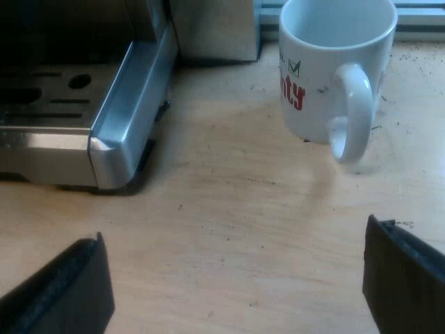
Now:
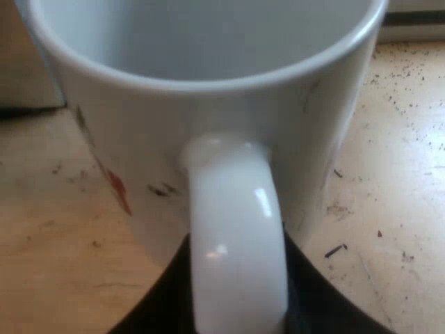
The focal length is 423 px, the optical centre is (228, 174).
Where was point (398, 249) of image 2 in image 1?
[405, 129]
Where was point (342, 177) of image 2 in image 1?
[385, 100]
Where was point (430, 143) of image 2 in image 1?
[435, 90]
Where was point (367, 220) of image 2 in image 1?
[394, 118]
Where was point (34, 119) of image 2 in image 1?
[240, 65]
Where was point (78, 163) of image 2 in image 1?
[261, 85]
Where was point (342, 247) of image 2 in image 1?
[379, 126]
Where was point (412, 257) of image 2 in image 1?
[411, 132]
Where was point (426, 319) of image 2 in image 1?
[410, 153]
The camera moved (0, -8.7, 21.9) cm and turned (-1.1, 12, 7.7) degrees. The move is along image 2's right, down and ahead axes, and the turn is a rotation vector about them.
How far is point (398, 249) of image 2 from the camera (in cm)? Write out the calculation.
Match in image 1: (405, 129)
Lens distortion: small
With the camera's turn undone = (405, 129) rotated by (1.1, -12, -7.7) degrees = (301, 107)
Disparity in y = 107 - 249 = -142 px
Pixels from centre = 107 - 174 = -67 px
Depth = (focal length * move down - pixels from centre * move ahead) / disparity = (423 * (-8.7) - (-67) * 21.9) / (-142) = (-3680.1 - (-1467.3)) / (-142) = -2212.8 / (-142) = 15.6 cm
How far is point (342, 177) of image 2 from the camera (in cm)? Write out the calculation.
Match in image 1: (385, 100)
Lens distortion: small
With the camera's turn undone = (385, 100) rotated by (1.1, -12, -7.7) degrees = (280, 82)
Disparity in y = 82 - 177 = -95 px
Pixels from centre = 82 - 174 = -92 px
Depth = (focal length * move down - pixels from centre * move ahead) / disparity = (423 * (-8.7) - (-92) * 21.9) / (-95) = (-3680.1 - (-2014.8)) / (-95) = -1665.3 / (-95) = 17.5 cm
